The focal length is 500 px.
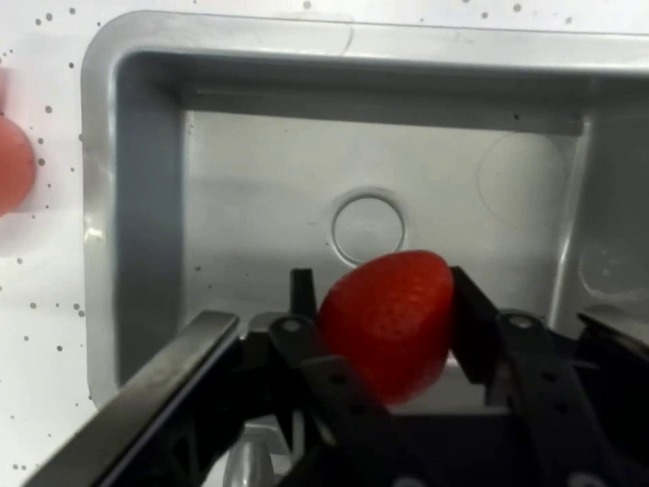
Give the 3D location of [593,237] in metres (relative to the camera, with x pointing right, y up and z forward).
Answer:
(0.133, 0.003, 0.254)

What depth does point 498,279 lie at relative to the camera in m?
0.276

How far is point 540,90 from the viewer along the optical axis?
0.226 m

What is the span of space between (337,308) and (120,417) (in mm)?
74

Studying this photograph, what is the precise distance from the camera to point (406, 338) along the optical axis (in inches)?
5.52

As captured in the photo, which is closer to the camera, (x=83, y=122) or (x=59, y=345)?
(x=83, y=122)

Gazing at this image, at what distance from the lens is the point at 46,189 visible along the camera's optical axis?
0.714ft

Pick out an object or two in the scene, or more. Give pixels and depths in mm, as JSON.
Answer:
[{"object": "red mug", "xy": [5, 161], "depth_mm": 190}, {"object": "grey metal sink", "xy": [284, 161], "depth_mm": 271}, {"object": "orange plush", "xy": [391, 331], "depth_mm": 140}]

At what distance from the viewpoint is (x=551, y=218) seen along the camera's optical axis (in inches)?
10.53

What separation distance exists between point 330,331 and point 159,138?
154 millimetres

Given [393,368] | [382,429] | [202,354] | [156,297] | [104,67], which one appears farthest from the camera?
[156,297]

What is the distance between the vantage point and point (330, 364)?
9.9cm

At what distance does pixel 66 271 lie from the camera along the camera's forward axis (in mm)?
225

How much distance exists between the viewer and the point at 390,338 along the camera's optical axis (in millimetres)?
139

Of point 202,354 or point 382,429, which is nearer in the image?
point 382,429

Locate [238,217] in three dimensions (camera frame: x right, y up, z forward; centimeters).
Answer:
(-4.9, 1.5, 28.0)

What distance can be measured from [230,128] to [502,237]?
0.519 ft

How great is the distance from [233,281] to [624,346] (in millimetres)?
211
